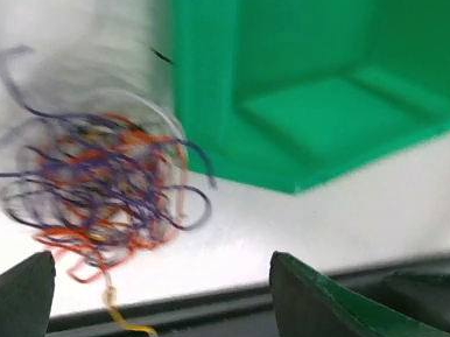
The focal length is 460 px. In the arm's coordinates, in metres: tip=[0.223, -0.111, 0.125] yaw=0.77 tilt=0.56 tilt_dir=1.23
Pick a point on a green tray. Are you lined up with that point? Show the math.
Green tray: at (338, 42)
Going straight down, the gripper lands at: (43, 126)
Gap right in the image ≈ 0.194 m
Gap up in the image ≈ 0.018 m
Image right, in the arm's axes = (cos(yaw), sin(yaw)) = (cos(0.77), sin(0.77)) = (0.718, 0.696)
Image up, in the arm's axes = (-sin(yaw), cos(yaw)) = (-0.696, 0.718)
Move = gap right · image right + gap up · image up = 0.194 · (0.718, 0.696) + 0.018 · (-0.696, 0.718) = (0.127, 0.148) m
Target = tip + move = (0.223, -0.111) + (0.127, 0.148) = (0.350, 0.037) m
Length of the move = √(0.127² + 0.148²) = 0.195 m
Lined up (within 0.02 m)? 0.195 ≥ 0.02, so no
